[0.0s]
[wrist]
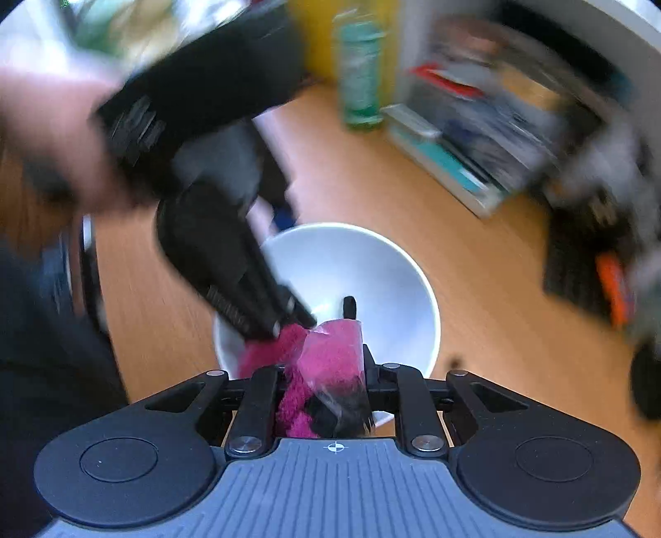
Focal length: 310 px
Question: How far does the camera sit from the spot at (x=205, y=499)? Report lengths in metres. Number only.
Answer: 0.041

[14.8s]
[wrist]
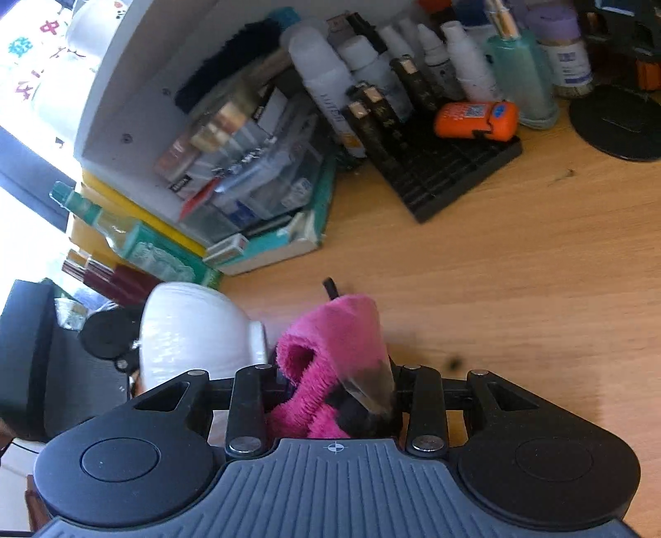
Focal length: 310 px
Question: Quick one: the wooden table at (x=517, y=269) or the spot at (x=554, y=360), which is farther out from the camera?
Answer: wooden table at (x=517, y=269)

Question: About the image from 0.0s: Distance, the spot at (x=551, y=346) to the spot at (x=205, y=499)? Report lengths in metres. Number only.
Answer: 0.276

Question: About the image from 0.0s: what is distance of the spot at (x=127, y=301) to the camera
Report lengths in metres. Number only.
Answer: 0.251

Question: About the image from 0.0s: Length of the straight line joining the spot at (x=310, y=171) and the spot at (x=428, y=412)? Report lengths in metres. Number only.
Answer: 0.288

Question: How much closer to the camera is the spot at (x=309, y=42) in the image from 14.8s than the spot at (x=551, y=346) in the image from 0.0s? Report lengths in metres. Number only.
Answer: 0.036

